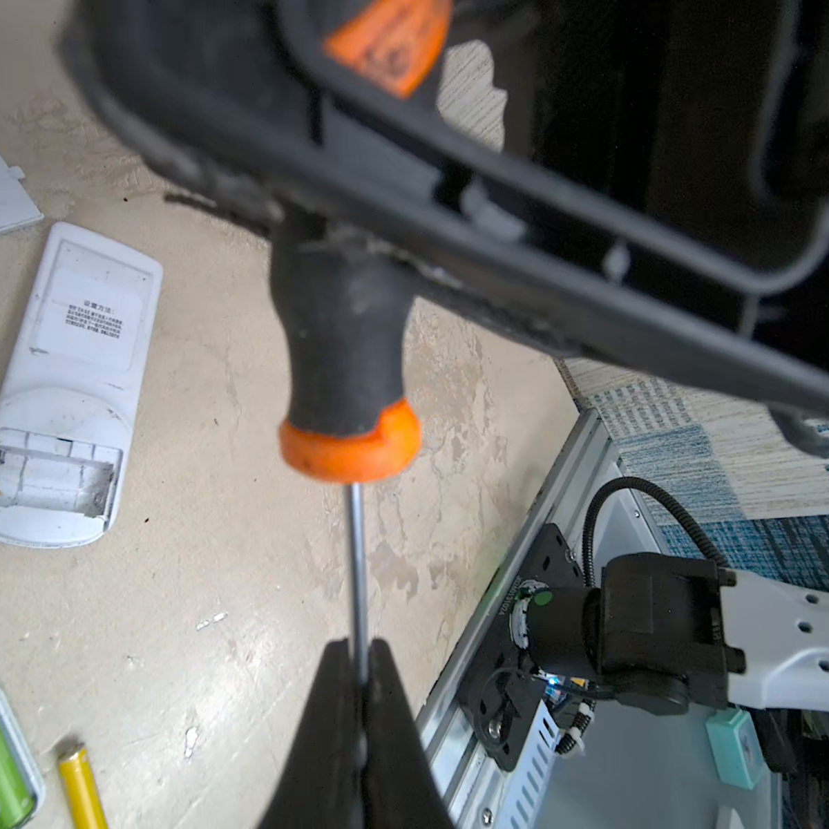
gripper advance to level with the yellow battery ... 0.046 metres.
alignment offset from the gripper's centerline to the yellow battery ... Left 0.113 metres; down 0.125 metres.
